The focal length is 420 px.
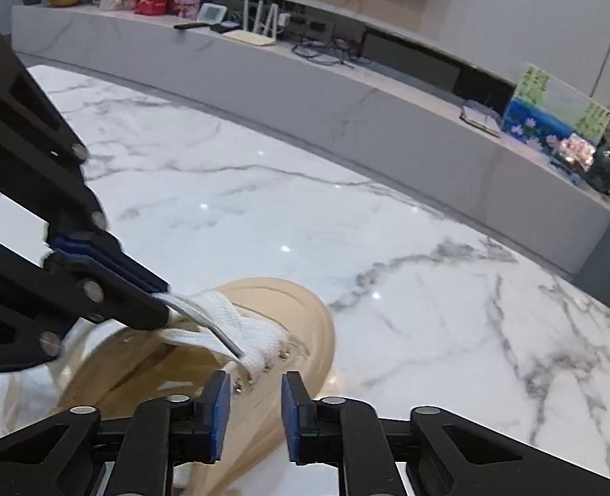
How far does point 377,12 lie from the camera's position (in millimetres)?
1495

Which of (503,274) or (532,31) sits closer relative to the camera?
(503,274)

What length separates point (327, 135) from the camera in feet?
5.176

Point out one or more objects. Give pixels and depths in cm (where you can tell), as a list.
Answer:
- tan shoe (277, 316)
- bench (462, 293): 42.6 cm

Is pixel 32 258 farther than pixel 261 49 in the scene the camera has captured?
No

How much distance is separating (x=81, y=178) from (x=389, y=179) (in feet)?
4.886

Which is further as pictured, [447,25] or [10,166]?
[447,25]

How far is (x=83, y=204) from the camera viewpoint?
5.16 inches

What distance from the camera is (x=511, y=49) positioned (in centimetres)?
135.6

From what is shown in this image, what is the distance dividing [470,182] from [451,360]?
1.220 m

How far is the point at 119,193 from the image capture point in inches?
16.27

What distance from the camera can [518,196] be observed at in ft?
4.499

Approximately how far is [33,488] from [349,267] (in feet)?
1.221

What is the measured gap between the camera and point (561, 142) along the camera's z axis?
1.364m

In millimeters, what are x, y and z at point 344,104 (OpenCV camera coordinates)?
(148, -513, 1494)

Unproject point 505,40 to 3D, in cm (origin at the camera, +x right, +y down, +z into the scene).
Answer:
(75.7, -77.1, 134.8)

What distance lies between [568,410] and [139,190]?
0.481 m

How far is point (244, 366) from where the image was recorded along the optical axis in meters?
0.188
